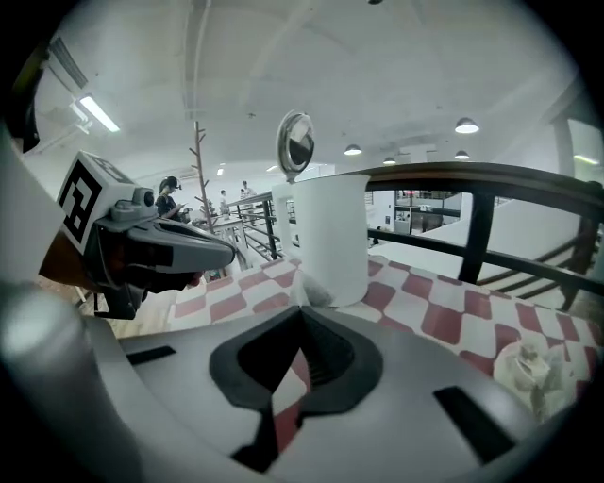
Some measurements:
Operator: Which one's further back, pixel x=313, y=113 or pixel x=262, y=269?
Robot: The farther one is pixel x=313, y=113.
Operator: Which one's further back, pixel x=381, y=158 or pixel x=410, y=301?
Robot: The farther one is pixel x=381, y=158.
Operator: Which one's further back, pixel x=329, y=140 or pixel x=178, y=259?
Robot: The farther one is pixel x=329, y=140.
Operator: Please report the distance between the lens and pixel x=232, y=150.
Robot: 3.6 m from the camera.
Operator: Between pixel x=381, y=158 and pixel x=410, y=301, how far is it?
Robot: About 7.0 m.
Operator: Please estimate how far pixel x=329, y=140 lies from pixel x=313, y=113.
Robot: 1.3 m
